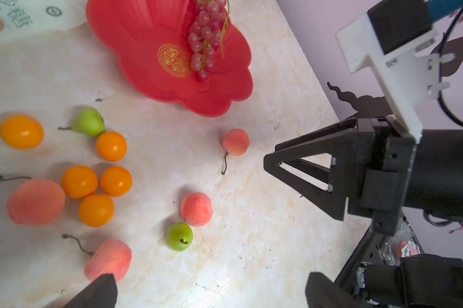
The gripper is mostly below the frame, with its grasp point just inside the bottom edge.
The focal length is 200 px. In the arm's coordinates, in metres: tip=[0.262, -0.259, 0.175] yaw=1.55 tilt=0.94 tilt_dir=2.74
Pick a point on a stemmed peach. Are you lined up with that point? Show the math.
Stemmed peach: pixel (108, 260)
Spot straight below the gripper: (141, 269)
Gap right in the image ≈ -0.038 m
Gap up in the image ≈ 0.010 m
Image right, in the arm's axes = (cos(yaw), sin(yaw)) = (cos(1.55), sin(1.55)) = (0.021, 1.000)
Image up, in the arm's axes = (-sin(yaw), cos(yaw)) = (-1.000, 0.021)
Move = gap right × image right + gap up × image up = -0.038 × (0.021, 1.000) + 0.010 × (-1.000, 0.021) = (-0.011, -0.038) m
Target = tip + move = (0.262, -0.259) + (-0.011, -0.038) = (0.251, -0.297) m
Distance to move = √((-0.011)² + (-0.038)²) = 0.040 m
Lined up (within 0.02 m)? 0.040 ≥ 0.02, so no
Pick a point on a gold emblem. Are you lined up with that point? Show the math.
Gold emblem: pixel (173, 61)
Spot straight below the gripper: (141, 269)
Gap right in the image ≈ 0.015 m
Gap up in the image ≈ 0.297 m
Image right, in the arm's axes = (cos(yaw), sin(yaw)) = (cos(1.55), sin(1.55)) = (0.021, 1.000)
Image up, in the arm's axes = (-sin(yaw), cos(yaw)) = (-1.000, 0.021)
Move = gap right × image right + gap up × image up = 0.015 × (0.021, 1.000) + 0.297 × (-1.000, 0.021) = (-0.297, 0.021) m
Target = tip + move = (0.262, -0.259) + (-0.297, 0.021) = (-0.035, -0.238) m
Distance to move = √((-0.297)² + 0.021²) = 0.298 m
Lined up (within 0.02 m)? 0.298 ≥ 0.02, so no
